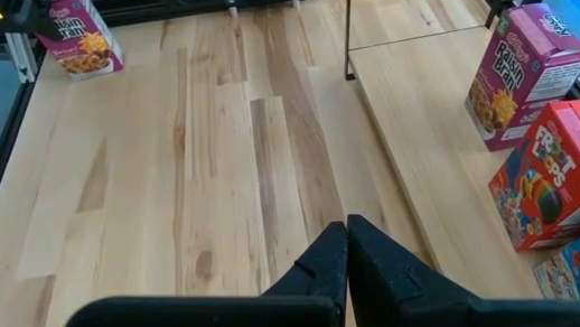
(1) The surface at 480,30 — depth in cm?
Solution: 48.4
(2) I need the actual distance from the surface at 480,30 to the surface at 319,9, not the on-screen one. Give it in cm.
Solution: 26.1
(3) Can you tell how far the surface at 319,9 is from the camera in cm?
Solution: 61.7
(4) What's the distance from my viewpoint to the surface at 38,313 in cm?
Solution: 37.2
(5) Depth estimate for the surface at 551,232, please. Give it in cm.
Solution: 27.0
